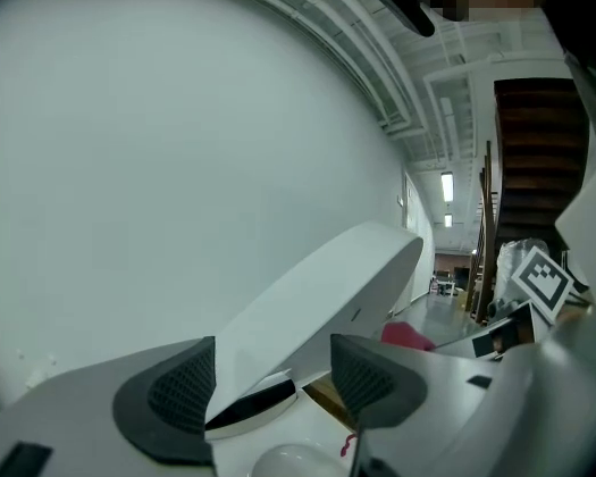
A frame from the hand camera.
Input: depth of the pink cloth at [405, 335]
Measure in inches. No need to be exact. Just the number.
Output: 6
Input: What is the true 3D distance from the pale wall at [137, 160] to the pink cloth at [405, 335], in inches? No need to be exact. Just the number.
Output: 29
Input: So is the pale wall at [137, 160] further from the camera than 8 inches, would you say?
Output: yes
